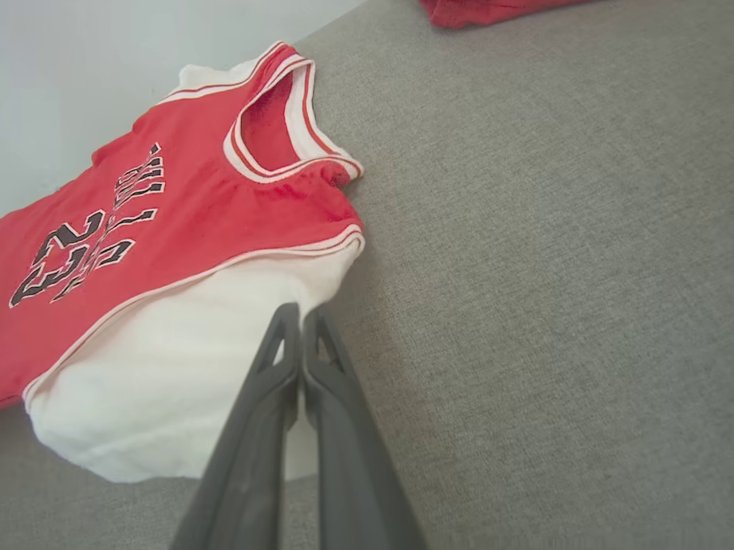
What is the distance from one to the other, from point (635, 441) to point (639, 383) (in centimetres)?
2.0

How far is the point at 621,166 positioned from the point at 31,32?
2.178 ft

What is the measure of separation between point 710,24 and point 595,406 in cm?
22.3

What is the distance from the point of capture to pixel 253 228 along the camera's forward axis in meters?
0.213

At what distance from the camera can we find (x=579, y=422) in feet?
0.463

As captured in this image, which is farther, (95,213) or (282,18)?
(282,18)

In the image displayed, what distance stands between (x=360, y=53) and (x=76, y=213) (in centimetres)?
27.1

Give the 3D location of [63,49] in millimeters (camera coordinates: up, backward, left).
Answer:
(303, -487, 402)

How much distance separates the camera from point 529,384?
5.90 inches

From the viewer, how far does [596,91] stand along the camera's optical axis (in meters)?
0.221

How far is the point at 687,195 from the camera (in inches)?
6.83

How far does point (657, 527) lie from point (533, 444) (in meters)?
0.041

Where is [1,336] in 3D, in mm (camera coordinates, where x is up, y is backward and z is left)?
(-41, -234, 249)

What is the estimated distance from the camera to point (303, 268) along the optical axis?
0.537 feet

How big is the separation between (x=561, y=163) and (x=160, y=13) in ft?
1.804

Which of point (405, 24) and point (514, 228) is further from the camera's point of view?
point (405, 24)

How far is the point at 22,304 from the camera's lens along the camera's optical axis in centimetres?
25.1

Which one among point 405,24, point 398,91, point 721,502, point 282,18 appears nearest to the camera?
point 721,502

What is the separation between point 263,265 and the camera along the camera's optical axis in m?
0.167

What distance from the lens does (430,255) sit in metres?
0.188

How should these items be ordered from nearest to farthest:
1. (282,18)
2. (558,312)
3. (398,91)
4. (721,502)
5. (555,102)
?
1. (721,502)
2. (558,312)
3. (555,102)
4. (398,91)
5. (282,18)

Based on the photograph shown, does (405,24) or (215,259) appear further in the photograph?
(405,24)

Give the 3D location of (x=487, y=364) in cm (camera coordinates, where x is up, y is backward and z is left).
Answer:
(-3.5, -15.7, -4.6)
